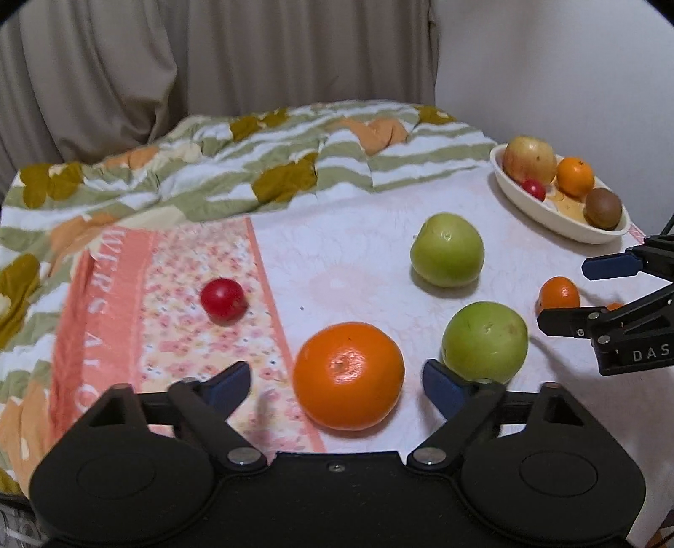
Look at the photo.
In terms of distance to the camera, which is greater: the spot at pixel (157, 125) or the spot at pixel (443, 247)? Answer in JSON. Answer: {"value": "spot at pixel (157, 125)"}
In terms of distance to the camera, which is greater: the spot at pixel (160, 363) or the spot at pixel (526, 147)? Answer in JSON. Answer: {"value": "spot at pixel (526, 147)"}
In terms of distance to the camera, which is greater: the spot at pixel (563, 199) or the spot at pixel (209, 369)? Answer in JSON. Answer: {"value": "spot at pixel (563, 199)"}
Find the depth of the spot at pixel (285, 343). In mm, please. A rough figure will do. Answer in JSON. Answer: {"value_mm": 203}
